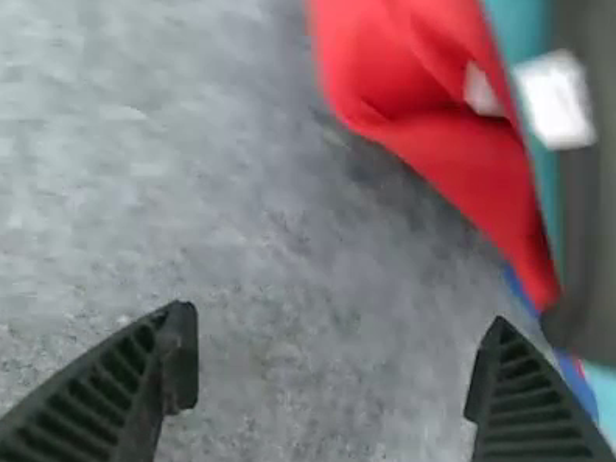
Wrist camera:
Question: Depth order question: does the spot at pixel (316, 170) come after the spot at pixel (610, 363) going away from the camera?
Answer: Yep

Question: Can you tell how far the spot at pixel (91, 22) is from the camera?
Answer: 19.8cm

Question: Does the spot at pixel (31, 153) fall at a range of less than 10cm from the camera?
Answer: Nope

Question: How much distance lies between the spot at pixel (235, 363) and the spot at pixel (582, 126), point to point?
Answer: 12.9cm

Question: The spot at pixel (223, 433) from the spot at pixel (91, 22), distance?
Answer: 13.4cm

